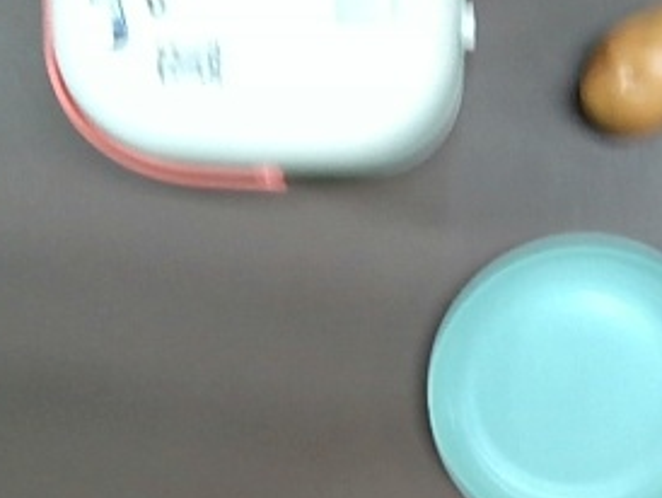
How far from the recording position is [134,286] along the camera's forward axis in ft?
2.13

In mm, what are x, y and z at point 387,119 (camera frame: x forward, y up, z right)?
(441, 59, 28)

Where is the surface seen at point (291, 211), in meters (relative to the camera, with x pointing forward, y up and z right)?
(0.629, 0.023, -0.024)

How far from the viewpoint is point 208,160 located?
469 mm

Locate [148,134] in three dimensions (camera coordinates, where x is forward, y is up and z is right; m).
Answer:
(0.460, 0.052, -0.082)

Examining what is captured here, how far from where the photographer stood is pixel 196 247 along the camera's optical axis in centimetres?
64.2

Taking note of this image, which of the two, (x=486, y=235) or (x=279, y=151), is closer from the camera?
(x=279, y=151)

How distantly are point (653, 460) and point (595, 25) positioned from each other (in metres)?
0.28

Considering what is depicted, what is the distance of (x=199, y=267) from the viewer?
64.2 cm

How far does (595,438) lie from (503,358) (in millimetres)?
81

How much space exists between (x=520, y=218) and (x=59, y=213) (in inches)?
12.03

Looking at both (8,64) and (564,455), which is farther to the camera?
(8,64)

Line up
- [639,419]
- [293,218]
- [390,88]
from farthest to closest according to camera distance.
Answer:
[293,218]
[639,419]
[390,88]

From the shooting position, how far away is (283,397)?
2.081 ft

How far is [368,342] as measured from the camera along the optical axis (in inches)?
24.50

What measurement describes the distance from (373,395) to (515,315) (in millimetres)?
110

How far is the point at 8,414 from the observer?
0.67 meters

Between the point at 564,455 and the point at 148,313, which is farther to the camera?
the point at 148,313

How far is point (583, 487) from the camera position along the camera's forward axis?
1.932ft

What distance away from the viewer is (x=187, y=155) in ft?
1.53

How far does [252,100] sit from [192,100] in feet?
0.09

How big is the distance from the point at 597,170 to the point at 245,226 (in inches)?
9.18

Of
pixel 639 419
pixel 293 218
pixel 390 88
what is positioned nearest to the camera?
pixel 390 88
